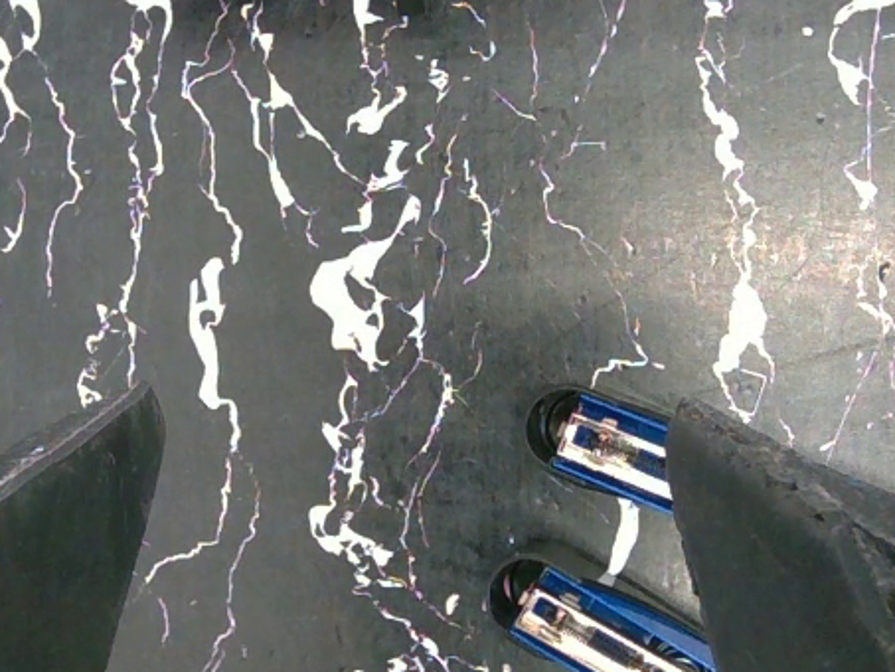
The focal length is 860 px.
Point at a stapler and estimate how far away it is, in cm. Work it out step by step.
Position in the image: (597, 441)
Endpoints: (591, 489), (620, 401)
Span in pixels = √((620 - 591)² + (489 - 401)²) = 93 px
Actual span ≈ 2.6 cm
Depth = focal length · actual span / span in pixels = 860 · 2.6 / 93 = 24.0 cm
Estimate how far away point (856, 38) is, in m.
0.252
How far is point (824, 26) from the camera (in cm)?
25.5
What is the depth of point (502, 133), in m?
0.277
